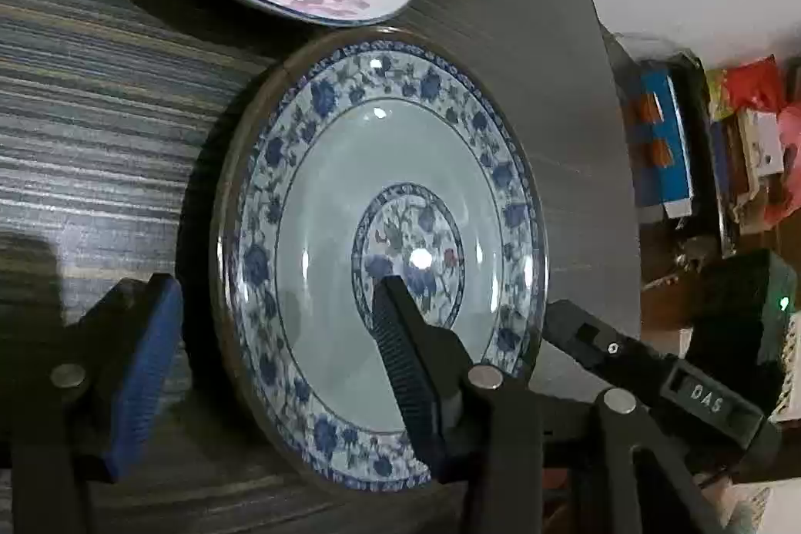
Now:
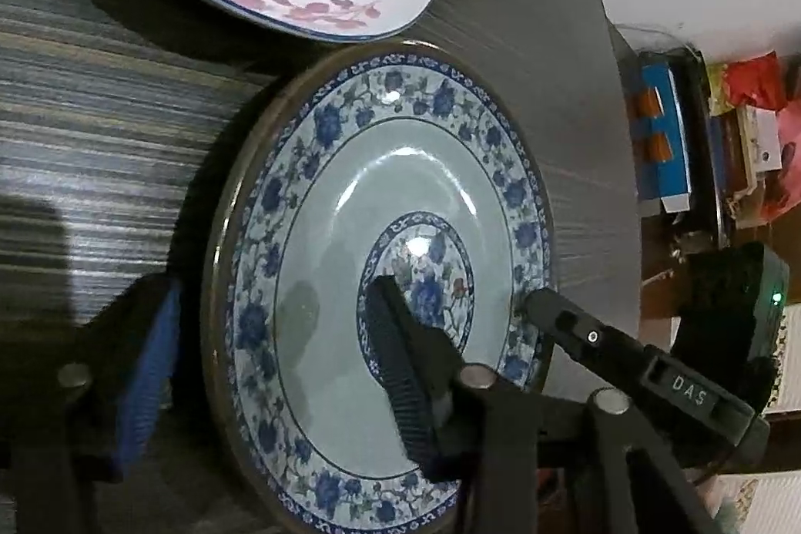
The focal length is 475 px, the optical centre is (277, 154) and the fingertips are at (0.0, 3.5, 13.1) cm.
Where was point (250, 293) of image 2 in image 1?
[254, 234]
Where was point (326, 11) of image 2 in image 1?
[321, 3]
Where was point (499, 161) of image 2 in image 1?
[485, 144]
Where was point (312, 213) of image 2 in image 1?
[310, 172]
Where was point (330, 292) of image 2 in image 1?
[326, 244]
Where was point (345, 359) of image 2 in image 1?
[341, 311]
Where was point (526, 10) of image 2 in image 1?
[515, 12]
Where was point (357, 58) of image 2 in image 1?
[349, 41]
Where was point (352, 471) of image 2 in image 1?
[349, 421]
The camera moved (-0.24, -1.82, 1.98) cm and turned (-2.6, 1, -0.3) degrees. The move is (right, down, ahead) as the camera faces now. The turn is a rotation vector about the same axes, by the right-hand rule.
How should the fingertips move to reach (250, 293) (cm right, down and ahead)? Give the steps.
Same point in image 1: (254, 234)
Lens distortion: small
With the camera's turn undone = (254, 234) rotated by (2.6, -1, 0.3) degrees = (245, 212)
Parallax in y = 212 − 293 = -81 px
Pixels from centre = 212 − 154 = 58 px
Depth = (focal length × move down − pixels from centre × move ahead) ÷ parallax = (475 × (-1.82) − 58 × 1.98) ÷ (-81) = (-864.5 − 114.84) ÷ (-81) = -979.34 ÷ (-81) = 12.1 cm
Right of the camera = (x − centre x) × depth ÷ focal length = (250 − 277) × 12.1 ÷ 475 = -0.7 cm
Down from the camera = (y − centre y) × depth ÷ focal length = (293 − 154) × 12.1 ÷ 475 = 3.5 cm
From the fingertips = (right, down, depth) − fingertips = (-0.7, 3.5, 12.1) − (0.0, 3.5, 13.1) = (-0.7, 0.0, -1.0) cm
Between the fingers? yes
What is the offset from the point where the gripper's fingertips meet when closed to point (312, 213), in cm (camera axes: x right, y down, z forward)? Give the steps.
Same point in image 1: (310, 172)
Lens distortion: small
With the camera's turn undone = (310, 172) rotated by (2.6, -1, 0.3) degrees = (302, 151)
Parallax in y = 151 − 213 = -62 px
Pixels from centre = 151 − 154 = -3 px
Depth = (focal length × move down − pixels from centre × move ahead) ÷ parallax = (475 × (-1.82) − (-3) × 1.98) ÷ (-62) = (-864.5 − (-5.94)) ÷ (-62) = -858.56 ÷ (-62) = 13.8 cm
Right of the camera = (x − centre x) × depth ÷ focal length = (312 − 277) × 13.8 ÷ 475 = 1.0 cm
Down from the camera = (y − centre y) × depth ÷ focal length = (213 − 154) × 13.8 ÷ 475 = 1.7 cm
From the fingertips = (right, down, depth) − fingertips = (1.0, 1.7, 13.8) − (0.0, 3.5, 13.1) = (1.0, -1.8, 0.7) cm
Between the fingers? maybe
